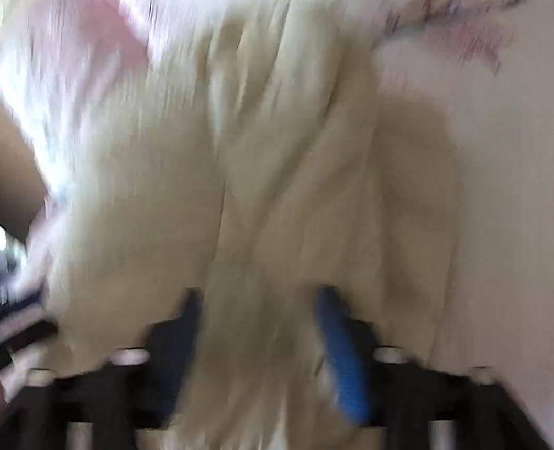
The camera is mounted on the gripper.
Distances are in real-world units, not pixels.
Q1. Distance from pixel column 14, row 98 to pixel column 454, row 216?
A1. 727 mm

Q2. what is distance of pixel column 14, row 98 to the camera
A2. 447 mm

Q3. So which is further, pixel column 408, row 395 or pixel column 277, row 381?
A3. pixel column 277, row 381

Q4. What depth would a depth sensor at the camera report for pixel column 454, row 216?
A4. 167 mm

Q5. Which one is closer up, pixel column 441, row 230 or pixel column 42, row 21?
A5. pixel column 441, row 230

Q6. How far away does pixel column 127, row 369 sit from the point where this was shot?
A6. 69 mm

